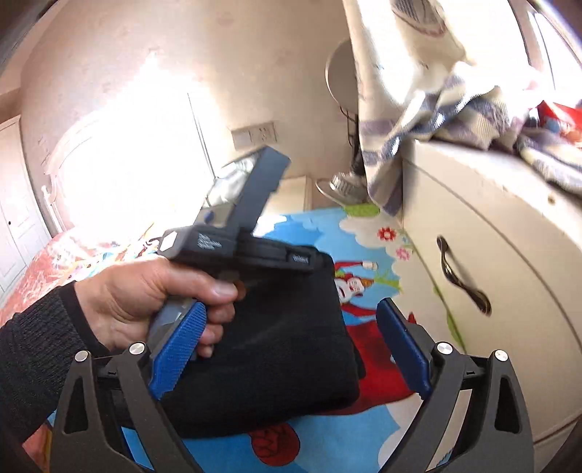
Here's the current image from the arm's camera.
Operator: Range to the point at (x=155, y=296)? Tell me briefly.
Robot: It's 0.130 m away.
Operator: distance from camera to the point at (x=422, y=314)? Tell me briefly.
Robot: Approximately 0.241 m.
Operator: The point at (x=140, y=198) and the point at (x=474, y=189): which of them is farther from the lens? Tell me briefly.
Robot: The point at (x=140, y=198) sits farther back.
